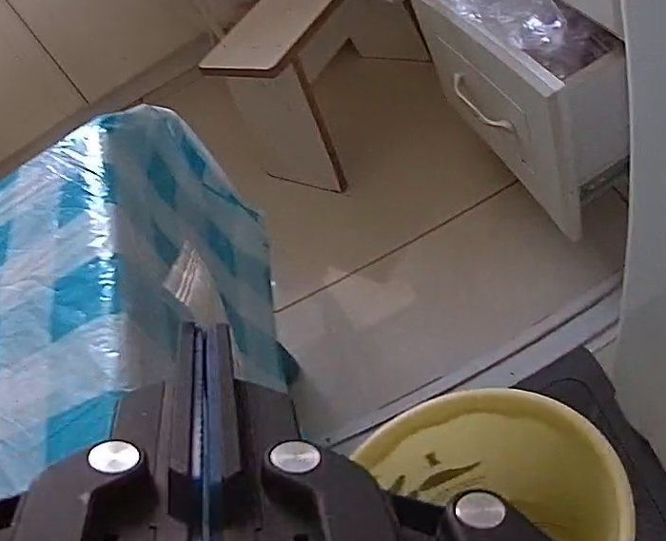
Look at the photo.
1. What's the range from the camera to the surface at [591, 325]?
around 0.662 m
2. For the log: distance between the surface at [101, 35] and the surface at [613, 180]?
around 1.163 m
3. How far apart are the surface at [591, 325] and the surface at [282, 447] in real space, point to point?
around 0.663 m
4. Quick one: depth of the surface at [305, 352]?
around 0.798 m
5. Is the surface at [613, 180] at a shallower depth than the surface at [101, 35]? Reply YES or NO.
YES
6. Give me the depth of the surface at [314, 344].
around 0.799 m
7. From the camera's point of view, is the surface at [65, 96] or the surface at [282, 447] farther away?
the surface at [65, 96]
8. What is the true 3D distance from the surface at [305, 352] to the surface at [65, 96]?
around 0.979 m
